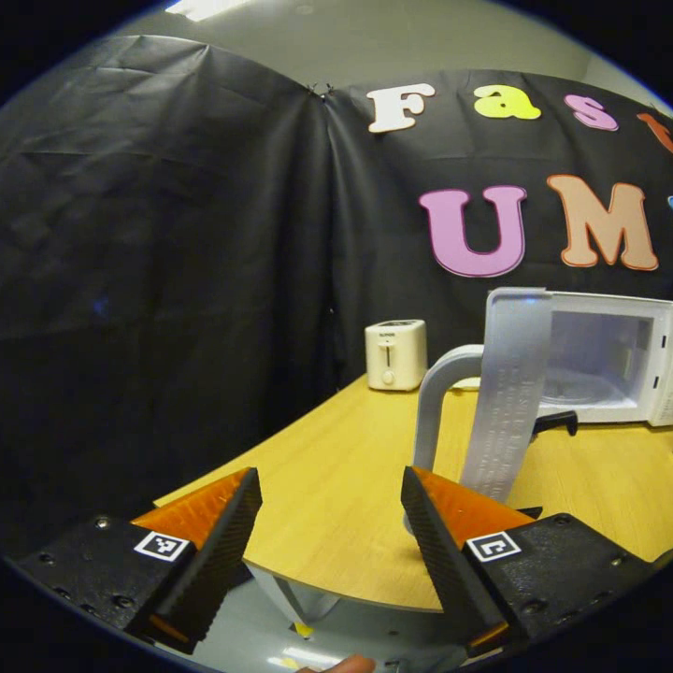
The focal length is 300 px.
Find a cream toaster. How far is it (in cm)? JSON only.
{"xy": [395, 354], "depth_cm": 65.3}
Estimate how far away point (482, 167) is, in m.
0.638
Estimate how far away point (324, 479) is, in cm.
33.4
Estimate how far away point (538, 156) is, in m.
0.528
